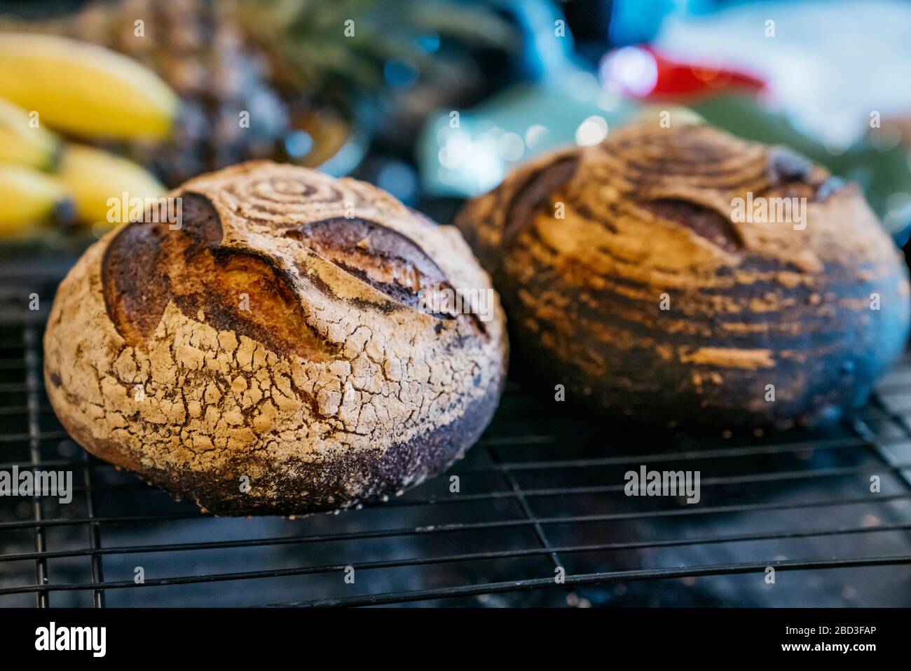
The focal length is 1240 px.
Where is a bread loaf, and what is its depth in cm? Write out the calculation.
Pixel: (274, 345)
Opposite edges: (45, 345), (504, 345)
Size in pixels = 504 - 45 = 459 px
Real size ≈ 22.0 cm
Depth = focal length · real size / size in pixels = 1240 · 22.0 / 459 = 59.4 cm
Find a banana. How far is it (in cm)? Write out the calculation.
Pixel: (104, 184)
Opposite edges: (59, 167), (157, 197)
Size in pixels = √((157 - 59)² + (197 - 167)²) = 102 px
Real size ≈ 6.9 cm
Depth = focal length · real size / size in pixels = 1240 · 6.9 / 102 = 83.9 cm
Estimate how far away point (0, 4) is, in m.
1.027
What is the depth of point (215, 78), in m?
0.913
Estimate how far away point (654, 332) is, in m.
0.665
